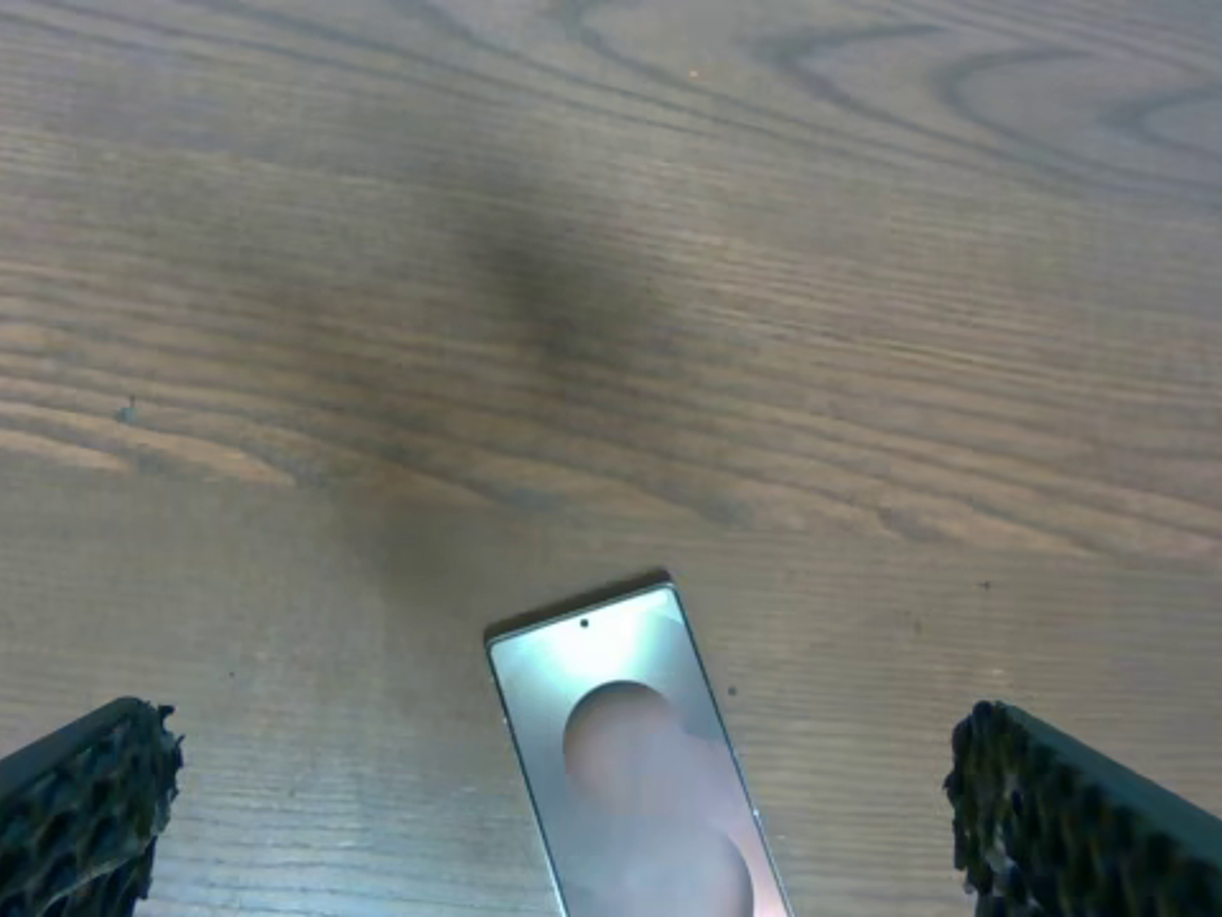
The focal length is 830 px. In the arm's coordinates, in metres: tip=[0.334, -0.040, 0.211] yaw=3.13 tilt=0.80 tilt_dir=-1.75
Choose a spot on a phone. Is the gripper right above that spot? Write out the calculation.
Phone: pixel (635, 780)
Spot straight below the gripper: (464, 745)
Error right in the image: about 0.061 m
Error up in the image: about -0.011 m
Image right, in the arm's axes = (cos(yaw), sin(yaw)) = (cos(3.13), sin(3.13)) = (-1.000, 0.012)
Image up, in the arm's axes = (-sin(yaw), cos(yaw)) = (-0.012, -1.000)
Move = error right * image right + error up * image up = 0.061 * (-1.000, 0.012) + (-0.011) * (-0.012, -1.000) = (-0.061, 0.012) m
Goal = tip + move = (0.334, -0.040) + (-0.061, 0.012) = (0.273, -0.028) m
Length of the move = sqrt((-0.061)^2 + 0.012^2) = 0.062 m
Lined up (within 0.02 m)? 0.062 >= 0.02, so no
